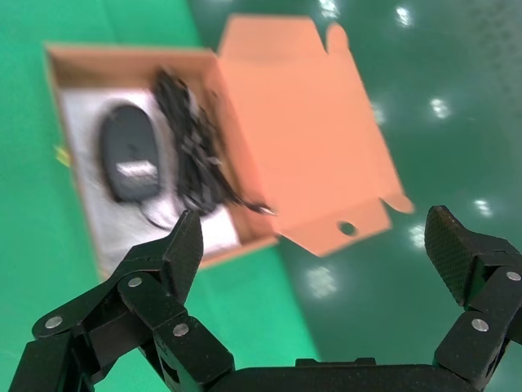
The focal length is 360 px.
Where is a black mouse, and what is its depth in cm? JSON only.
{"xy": [129, 153], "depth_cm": 37.0}
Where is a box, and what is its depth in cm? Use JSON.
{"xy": [307, 159], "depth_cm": 42.3}
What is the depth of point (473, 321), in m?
0.08
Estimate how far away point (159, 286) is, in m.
0.10
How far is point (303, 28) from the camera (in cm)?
46.9
